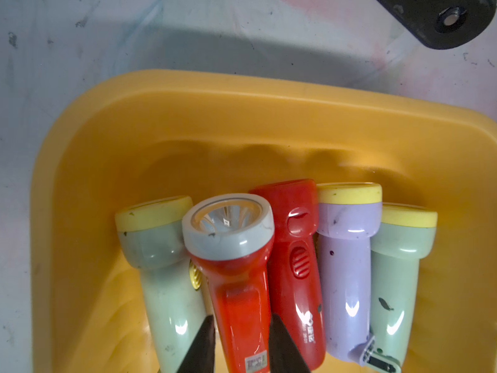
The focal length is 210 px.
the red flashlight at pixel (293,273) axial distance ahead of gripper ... 34 mm
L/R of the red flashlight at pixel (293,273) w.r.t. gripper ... right
